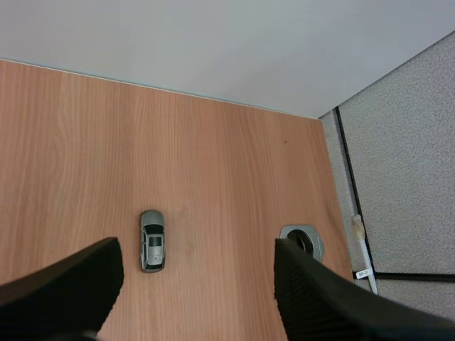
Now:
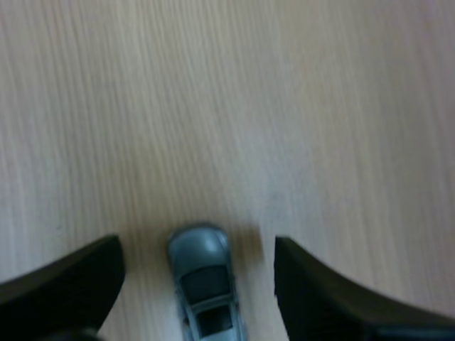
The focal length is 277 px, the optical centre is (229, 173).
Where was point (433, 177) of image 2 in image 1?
[250, 214]
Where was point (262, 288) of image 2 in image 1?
[173, 243]
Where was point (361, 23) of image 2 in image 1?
[228, 151]
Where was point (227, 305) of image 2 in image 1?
[160, 236]
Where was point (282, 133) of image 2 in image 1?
[191, 185]
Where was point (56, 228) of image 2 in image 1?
[98, 201]
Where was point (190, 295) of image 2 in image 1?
[148, 231]
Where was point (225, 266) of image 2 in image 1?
[162, 223]
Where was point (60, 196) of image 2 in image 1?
[102, 190]
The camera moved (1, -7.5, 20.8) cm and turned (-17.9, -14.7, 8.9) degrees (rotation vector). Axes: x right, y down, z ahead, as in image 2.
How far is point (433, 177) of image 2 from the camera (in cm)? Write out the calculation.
Match in image 1: (250, 214)
Lens distortion: small
With the camera's turn undone = (250, 214) rotated by (17.9, 14.7, -8.9) degrees = (325, 117)
Parallax in x = 325 - 433 = -108 px
Pixels from centre = 325 - 229 = 96 px
Depth = (focal length * move right - pixels from centre * move ahead) / parallax = (277 * 1 - 96 * 20.8) / (-108) = (277 - 1996.8) / (-108) = -1719.8 / (-108) = 15.9 cm
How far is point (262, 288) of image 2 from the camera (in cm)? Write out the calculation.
Match in image 1: (173, 243)
Lens distortion: small
With the camera's turn undone = (173, 243) rotated by (17.9, 14.7, -8.9) degrees = (250, 156)
Parallax in y = 156 - 288 = -132 px
Pixels from centre = 156 - 173 = -17 px
Depth = (focal length * move down - pixels from centre * move ahead) / parallax = (277 * (-7.5) - (-17) * 20.8) / (-132) = (-2077.5 - (-353.6)) / (-132) = -1723.9 / (-132) = 13.1 cm
